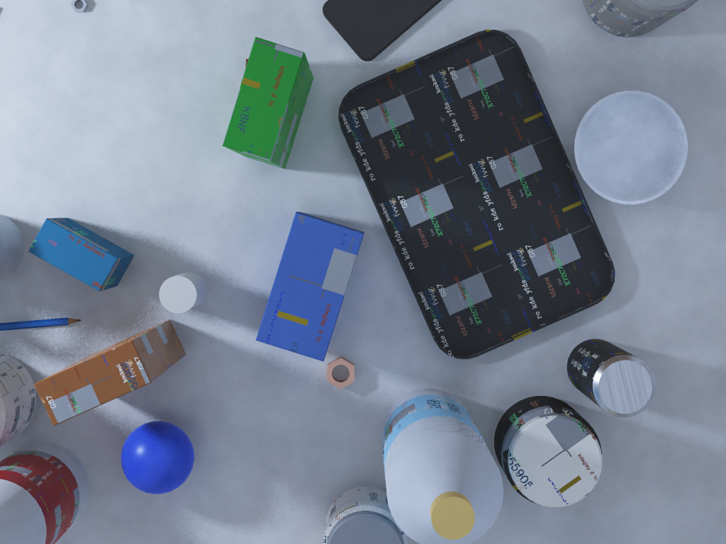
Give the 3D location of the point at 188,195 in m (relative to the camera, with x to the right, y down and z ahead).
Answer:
(-0.163, -0.072, 1.121)

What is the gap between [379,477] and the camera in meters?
1.135

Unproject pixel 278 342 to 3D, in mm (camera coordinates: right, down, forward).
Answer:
(-75, 62, 1053)

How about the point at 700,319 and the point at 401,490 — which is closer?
the point at 401,490

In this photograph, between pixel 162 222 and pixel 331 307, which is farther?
pixel 162 222

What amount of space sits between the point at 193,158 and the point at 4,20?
0.711 feet

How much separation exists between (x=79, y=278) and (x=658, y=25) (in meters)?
0.558

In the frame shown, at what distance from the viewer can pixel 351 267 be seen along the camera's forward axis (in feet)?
3.443

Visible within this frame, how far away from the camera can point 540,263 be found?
1.122 metres

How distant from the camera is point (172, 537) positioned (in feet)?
3.731

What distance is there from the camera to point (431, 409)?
3.309 ft

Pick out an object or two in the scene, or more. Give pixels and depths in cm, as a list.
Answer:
- jar (548, 451): 103.6 cm
- tray (476, 194): 111.8 cm

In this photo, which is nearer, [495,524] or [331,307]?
[331,307]

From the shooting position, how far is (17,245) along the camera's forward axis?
1102mm

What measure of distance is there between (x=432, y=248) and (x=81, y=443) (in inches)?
14.96

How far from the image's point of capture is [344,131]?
3.631ft

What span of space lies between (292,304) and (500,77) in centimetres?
29.0

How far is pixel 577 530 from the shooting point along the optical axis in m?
1.137
